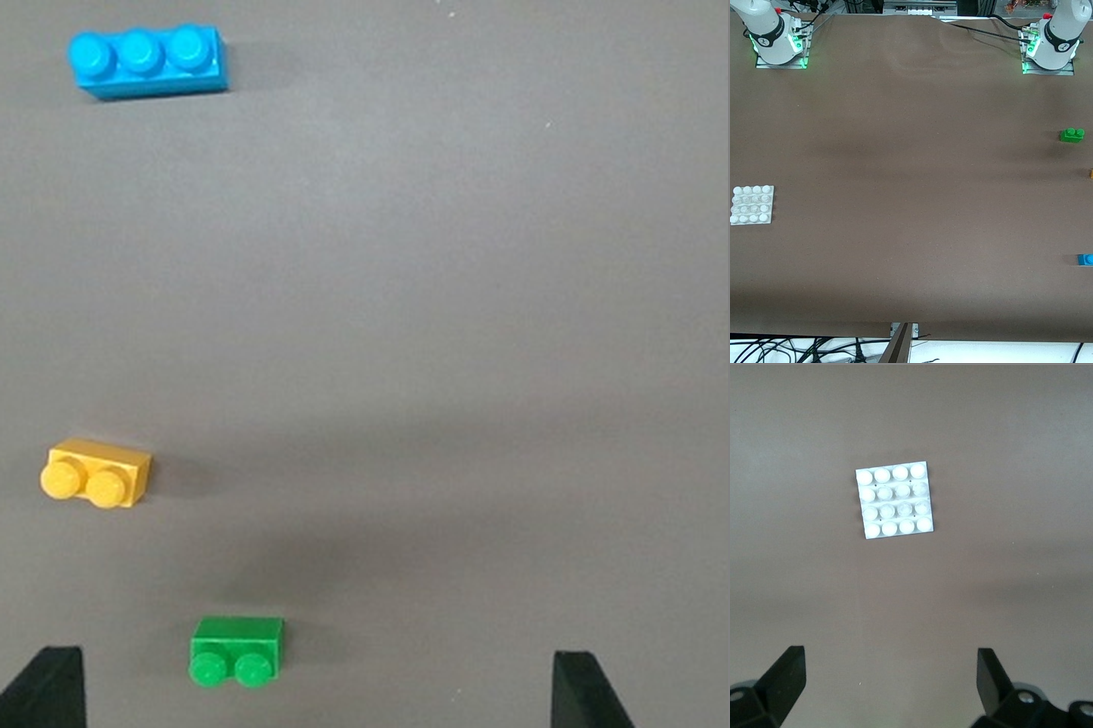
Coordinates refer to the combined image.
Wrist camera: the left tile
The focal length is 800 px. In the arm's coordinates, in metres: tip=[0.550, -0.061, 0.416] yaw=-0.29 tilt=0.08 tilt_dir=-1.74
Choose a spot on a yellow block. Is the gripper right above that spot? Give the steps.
Yellow block: at (97, 473)
Spot straight below the gripper: (353, 359)
Error right in the image ≈ -0.176 m
Error up in the image ≈ -0.066 m
Image right, in the arm's axes = (cos(yaw), sin(yaw)) = (cos(-0.29), sin(-0.29)) = (0.958, -0.286)
Image up, in the arm's axes = (-sin(yaw), cos(yaw)) = (0.286, 0.958)
Move = error right × image right + error up × image up = -0.176 × (0.958, -0.286) + (-0.066) × (0.286, 0.958) = (-0.187, -0.013) m
Target = tip + move = (0.550, -0.061) + (-0.187, -0.013) = (0.363, -0.074) m
Distance to move = √((-0.187)² + (-0.013)²) = 0.187 m
Lined up (within 0.02 m)? 0.187 ≥ 0.02, so no
